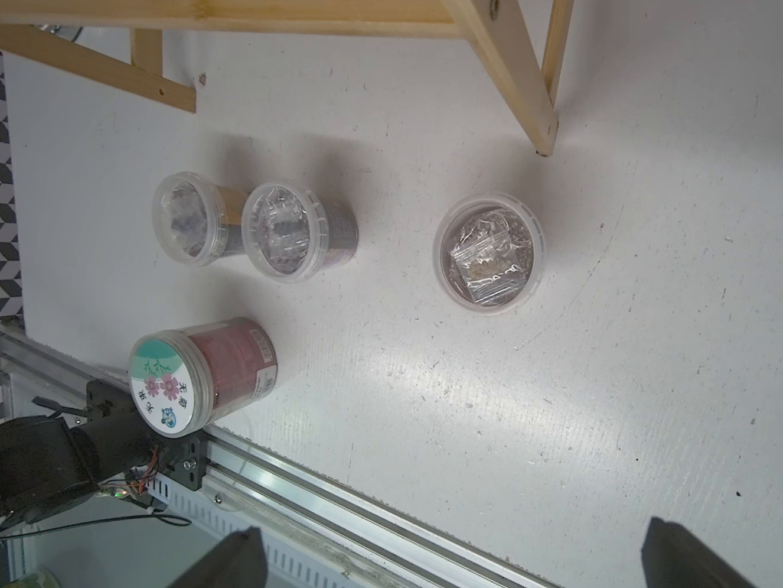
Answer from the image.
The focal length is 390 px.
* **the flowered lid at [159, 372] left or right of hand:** Left
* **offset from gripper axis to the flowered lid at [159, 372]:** Left 22.0 centimeters, down 9.1 centimeters
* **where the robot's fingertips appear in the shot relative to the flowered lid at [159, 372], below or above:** Below
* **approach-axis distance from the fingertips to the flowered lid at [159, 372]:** 20.1 centimeters
